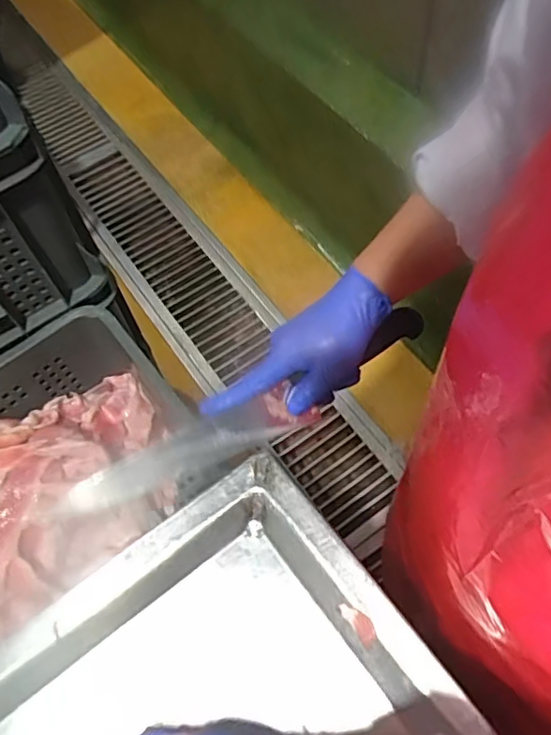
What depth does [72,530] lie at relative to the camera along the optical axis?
2.476 feet

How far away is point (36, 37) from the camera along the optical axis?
6.770 ft

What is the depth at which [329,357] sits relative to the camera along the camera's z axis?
0.494 meters

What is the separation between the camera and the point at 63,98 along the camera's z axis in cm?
195.1

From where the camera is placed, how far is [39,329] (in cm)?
75.5

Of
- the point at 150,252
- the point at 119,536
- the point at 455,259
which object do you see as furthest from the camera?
the point at 150,252

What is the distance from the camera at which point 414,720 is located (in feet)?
1.520

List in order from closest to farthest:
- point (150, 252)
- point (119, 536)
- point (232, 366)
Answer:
point (119, 536) → point (232, 366) → point (150, 252)

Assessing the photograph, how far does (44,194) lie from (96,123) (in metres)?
1.494

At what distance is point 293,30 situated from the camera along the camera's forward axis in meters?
1.382

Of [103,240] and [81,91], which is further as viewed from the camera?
[81,91]

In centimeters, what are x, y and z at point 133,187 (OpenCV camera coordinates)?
(-44.6, -56.3, 183.1)

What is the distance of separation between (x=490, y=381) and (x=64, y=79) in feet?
6.905

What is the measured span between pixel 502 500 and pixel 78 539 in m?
0.604

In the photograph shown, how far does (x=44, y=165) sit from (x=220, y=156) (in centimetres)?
136.4

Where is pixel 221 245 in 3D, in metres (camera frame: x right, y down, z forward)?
(-0.164, -0.372, 1.773)

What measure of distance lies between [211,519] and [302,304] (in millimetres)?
1249

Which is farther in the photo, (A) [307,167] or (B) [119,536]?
(A) [307,167]

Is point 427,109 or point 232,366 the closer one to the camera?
point 427,109

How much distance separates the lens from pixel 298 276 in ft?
5.663

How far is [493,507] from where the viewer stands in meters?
0.331

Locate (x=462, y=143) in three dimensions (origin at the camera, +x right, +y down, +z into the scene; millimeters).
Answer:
(143, -171, 446)

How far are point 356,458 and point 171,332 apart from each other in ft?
1.976
